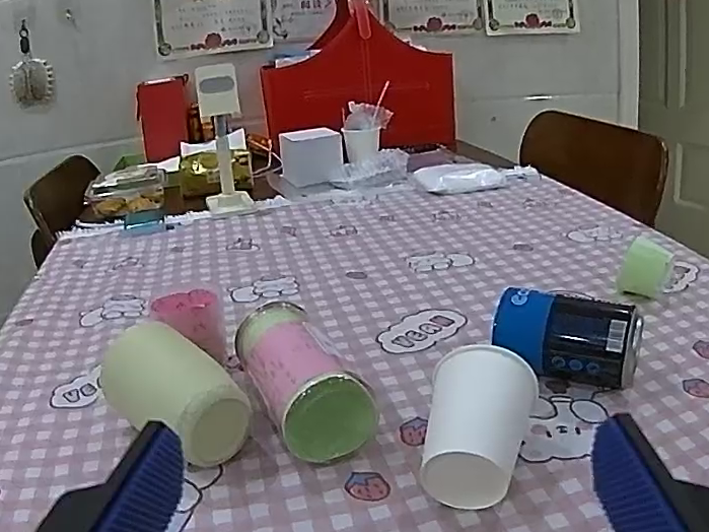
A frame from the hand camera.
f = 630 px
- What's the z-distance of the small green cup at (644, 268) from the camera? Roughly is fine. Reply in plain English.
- Along the camera's viewing axis, the small green cup at (644, 268) is 58 centimetres out.
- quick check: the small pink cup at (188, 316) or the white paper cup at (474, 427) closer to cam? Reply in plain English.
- Comparing the small pink cup at (188, 316) and the white paper cup at (474, 427), the smaller distance from the camera belongs to the white paper cup.
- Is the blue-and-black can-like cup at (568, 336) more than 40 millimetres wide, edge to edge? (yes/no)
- yes
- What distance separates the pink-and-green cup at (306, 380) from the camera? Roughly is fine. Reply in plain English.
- The range from the camera to the pink-and-green cup at (306, 380) is 39 centimetres.
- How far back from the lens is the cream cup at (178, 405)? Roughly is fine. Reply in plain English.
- Measured from the camera, the cream cup at (178, 405) is 38 centimetres away.
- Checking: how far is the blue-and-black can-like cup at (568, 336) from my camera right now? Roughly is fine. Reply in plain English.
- The distance from the camera to the blue-and-black can-like cup at (568, 336) is 45 centimetres.
